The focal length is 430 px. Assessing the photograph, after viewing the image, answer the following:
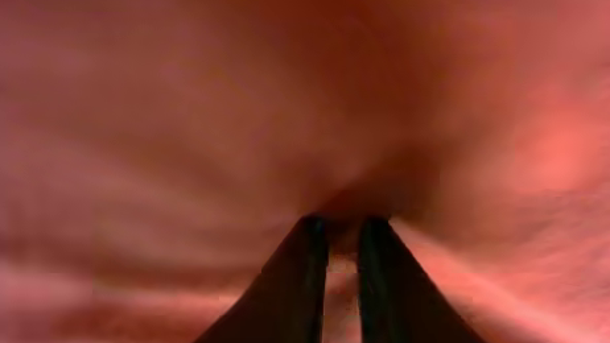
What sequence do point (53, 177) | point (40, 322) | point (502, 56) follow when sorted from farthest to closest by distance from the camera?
point (40, 322) > point (53, 177) > point (502, 56)

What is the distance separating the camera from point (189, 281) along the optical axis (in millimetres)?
125

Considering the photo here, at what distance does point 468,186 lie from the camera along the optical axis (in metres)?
0.086

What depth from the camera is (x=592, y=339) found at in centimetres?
9.2

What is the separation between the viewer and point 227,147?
3.99 inches

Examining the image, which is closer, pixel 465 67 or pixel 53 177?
pixel 465 67

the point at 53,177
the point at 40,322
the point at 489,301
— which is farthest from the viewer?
the point at 40,322

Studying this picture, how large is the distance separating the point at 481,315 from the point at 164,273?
0.087m

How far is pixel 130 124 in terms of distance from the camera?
4.24 inches

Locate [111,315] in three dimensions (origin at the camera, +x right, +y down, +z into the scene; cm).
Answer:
(-6.3, 4.7, 14.5)

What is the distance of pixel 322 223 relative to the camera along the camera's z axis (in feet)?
0.322

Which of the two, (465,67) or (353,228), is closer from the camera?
(465,67)

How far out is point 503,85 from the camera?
76 millimetres

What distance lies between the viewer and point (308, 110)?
0.090m

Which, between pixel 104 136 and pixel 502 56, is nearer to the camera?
pixel 502 56

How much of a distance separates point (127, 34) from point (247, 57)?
0.029 m

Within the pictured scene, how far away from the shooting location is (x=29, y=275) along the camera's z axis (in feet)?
0.485

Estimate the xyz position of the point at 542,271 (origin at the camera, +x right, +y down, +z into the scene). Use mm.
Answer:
(52, 22, 89)

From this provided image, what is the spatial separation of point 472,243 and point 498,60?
4.0cm

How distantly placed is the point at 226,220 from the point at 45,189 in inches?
2.22

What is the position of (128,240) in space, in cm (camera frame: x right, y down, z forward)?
(-4.9, 2.0, 12.5)

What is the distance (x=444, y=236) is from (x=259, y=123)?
4.8cm
